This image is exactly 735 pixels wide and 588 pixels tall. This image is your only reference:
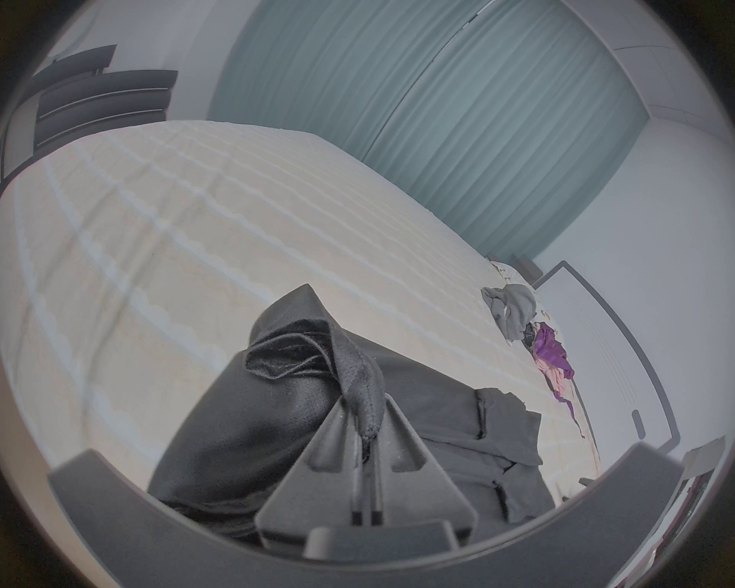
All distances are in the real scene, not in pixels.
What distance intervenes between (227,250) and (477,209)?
1.697m

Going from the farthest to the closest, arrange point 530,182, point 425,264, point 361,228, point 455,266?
point 530,182, point 455,266, point 425,264, point 361,228

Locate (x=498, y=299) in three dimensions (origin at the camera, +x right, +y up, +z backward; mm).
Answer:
(432, -16, -573)

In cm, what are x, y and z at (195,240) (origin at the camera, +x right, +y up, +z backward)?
(-17.7, 5.6, -16.3)

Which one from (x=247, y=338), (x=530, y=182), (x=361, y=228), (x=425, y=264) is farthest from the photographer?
(x=530, y=182)

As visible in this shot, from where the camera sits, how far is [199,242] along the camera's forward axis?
165 millimetres

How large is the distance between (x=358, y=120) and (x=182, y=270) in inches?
62.77

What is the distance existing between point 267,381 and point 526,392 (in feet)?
1.738

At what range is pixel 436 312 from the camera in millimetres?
339

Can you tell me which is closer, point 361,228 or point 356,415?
point 356,415

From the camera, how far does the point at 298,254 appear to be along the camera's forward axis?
0.238 metres

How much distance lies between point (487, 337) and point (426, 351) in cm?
24.8

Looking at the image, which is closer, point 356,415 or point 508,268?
point 356,415

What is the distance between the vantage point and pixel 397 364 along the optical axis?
0.193 metres

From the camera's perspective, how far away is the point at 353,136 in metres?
1.224

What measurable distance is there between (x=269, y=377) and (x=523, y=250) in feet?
6.739

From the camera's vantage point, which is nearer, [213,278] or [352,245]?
[213,278]

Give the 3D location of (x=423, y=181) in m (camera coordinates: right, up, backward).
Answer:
(0.432, 0.848, -1.340)

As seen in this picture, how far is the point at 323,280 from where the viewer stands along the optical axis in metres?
0.234

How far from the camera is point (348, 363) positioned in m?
0.089

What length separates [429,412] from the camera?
0.584ft

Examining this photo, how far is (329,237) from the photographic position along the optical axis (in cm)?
30.3

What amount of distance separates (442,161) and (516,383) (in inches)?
57.78
